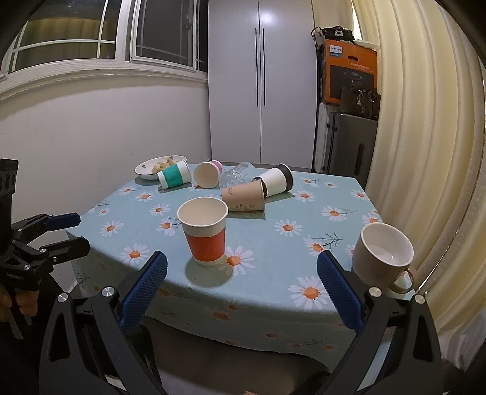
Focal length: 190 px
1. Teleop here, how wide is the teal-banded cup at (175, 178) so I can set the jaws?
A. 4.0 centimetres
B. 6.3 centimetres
B
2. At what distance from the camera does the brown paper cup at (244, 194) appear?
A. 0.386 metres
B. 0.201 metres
A
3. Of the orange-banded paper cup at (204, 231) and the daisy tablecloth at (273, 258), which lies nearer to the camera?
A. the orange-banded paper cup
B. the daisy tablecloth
A
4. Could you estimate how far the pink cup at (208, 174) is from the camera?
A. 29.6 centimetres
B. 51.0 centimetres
B
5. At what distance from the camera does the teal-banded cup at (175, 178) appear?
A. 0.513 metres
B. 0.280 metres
A
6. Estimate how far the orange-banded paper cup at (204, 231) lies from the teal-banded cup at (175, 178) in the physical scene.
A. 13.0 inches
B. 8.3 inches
A
